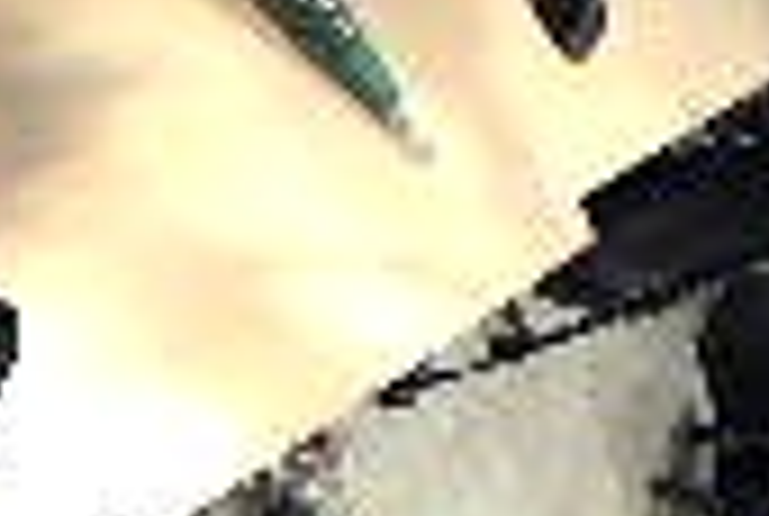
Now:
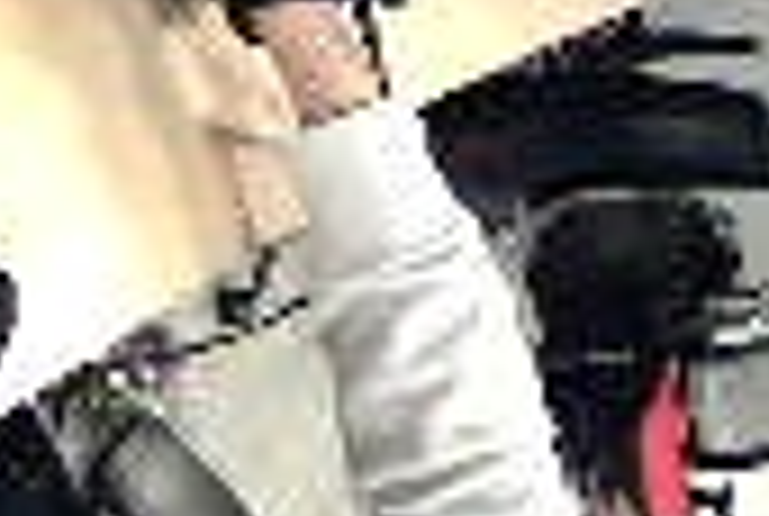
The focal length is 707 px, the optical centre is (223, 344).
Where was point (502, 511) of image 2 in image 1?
moved
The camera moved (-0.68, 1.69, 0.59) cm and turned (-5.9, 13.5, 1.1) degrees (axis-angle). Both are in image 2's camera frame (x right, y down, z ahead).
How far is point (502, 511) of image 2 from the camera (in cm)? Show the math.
In image 1: it moved, so can't triangulate
Depth: about 34.3 cm
